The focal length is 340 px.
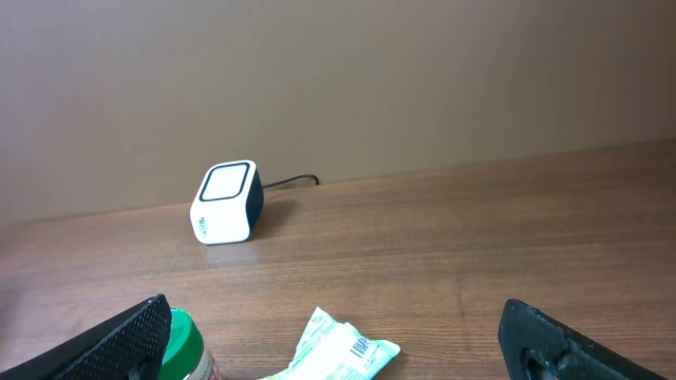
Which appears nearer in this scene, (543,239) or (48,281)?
(543,239)

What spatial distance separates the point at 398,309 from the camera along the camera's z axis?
0.337 meters

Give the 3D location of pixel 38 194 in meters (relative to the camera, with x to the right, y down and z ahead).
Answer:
(-0.638, 0.013, 0.731)

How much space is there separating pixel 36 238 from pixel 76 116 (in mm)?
265

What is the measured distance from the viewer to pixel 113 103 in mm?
620

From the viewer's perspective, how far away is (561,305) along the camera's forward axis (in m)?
0.305

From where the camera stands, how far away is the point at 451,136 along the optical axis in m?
0.588

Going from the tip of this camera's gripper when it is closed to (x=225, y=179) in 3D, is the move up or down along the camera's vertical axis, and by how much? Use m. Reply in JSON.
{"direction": "up", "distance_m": 0.049}

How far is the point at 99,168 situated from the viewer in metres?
0.685

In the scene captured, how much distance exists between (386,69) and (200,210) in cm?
36.2

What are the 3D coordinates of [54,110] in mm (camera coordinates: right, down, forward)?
(-526, -147, 636)

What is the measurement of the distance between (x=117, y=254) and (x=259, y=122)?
31.9cm

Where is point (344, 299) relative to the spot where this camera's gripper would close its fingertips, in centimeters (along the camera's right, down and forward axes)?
(1.1, 8.3, 27.0)

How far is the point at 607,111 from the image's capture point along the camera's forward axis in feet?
1.783

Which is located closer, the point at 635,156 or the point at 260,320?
the point at 260,320

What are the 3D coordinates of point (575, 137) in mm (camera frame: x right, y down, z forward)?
(402, -85, 568)

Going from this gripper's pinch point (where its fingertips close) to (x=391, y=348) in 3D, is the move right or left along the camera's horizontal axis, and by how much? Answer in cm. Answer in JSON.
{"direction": "right", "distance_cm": 4.6}

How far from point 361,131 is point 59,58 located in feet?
1.774

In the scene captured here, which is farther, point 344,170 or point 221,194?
point 344,170

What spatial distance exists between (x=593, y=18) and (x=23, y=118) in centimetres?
98.7

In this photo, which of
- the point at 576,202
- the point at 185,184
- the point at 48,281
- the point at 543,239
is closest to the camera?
the point at 543,239

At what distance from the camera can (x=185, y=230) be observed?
584mm

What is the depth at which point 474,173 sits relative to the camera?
1.874ft

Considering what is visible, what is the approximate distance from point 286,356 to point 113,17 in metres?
0.586

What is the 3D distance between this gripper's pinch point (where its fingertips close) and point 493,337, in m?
0.254

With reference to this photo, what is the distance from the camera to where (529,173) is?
53.6cm

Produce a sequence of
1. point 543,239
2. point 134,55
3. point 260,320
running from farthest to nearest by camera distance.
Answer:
point 134,55, point 543,239, point 260,320
